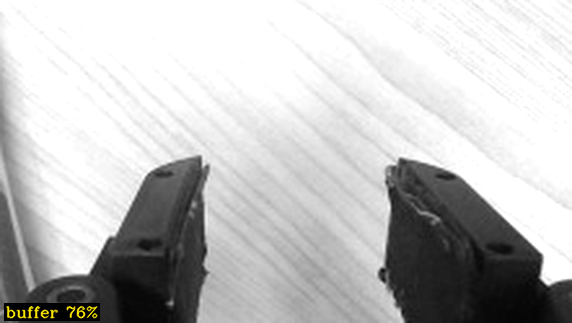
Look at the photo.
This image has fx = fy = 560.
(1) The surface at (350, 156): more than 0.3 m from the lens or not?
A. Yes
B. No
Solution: B
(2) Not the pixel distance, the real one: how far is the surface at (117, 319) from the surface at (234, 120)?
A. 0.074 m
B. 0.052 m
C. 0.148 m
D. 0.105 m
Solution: D
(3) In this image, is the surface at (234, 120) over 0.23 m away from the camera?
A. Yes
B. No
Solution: B
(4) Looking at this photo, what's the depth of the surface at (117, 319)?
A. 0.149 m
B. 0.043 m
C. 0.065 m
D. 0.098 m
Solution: C
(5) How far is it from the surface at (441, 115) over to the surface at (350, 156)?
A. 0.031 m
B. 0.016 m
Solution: A
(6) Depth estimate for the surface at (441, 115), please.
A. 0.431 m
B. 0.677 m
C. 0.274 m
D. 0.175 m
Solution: D
